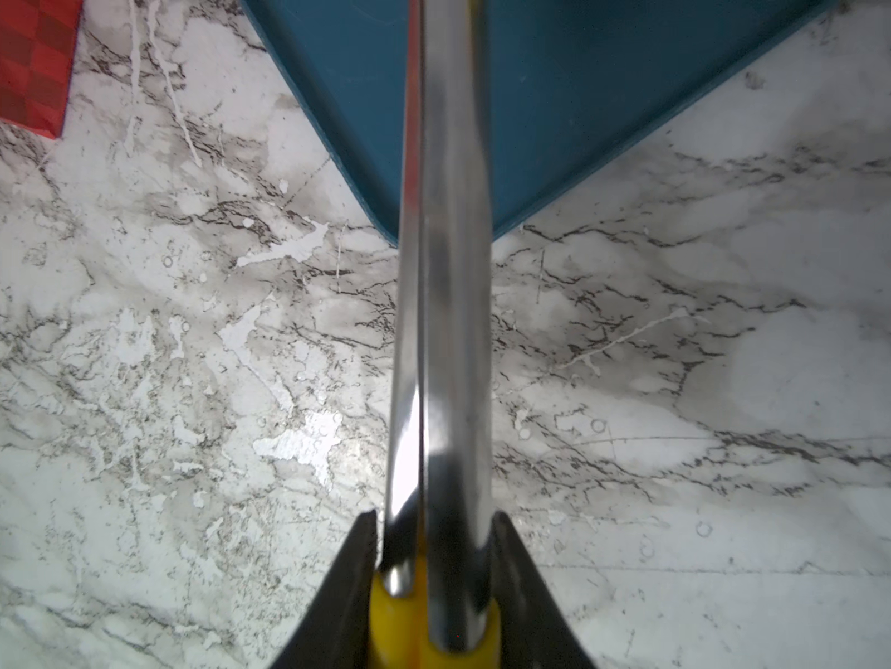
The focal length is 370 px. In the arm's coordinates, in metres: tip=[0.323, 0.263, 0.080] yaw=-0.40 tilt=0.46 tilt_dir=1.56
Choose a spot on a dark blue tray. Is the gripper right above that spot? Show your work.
Dark blue tray: pixel (597, 66)
Where the gripper would land: (436, 538)
Gap right in the picture ~ 0.048 m
Gap up in the picture ~ 0.136 m
Picture right, in the arm's axes = (cos(yaw), sin(yaw)) = (cos(-0.40), sin(-0.40)) = (0.921, -0.389)
Picture up, in the arm's axes = (-sin(yaw), cos(yaw)) = (0.389, 0.921)
Move = gap right * picture right + gap up * picture up = 0.048 * (0.921, -0.389) + 0.136 * (0.389, 0.921) = (0.097, 0.107) m
Goal = tip + move = (0.323, 0.263) + (0.097, 0.107) = (0.420, 0.370) m
Length of the move = sqrt(0.097**2 + 0.107**2) = 0.144 m
Lined up (within 0.02 m)? 0.144 >= 0.02, so no
